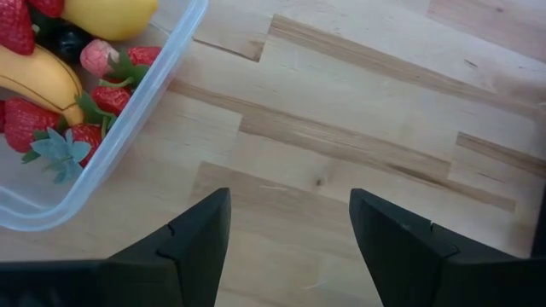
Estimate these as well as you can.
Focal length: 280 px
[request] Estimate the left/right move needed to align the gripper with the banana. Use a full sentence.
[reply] Laterally, the banana lies away from the gripper tips by 15.6 cm to the left.
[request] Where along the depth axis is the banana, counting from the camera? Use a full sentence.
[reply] The banana sits 17.1 cm from the camera.
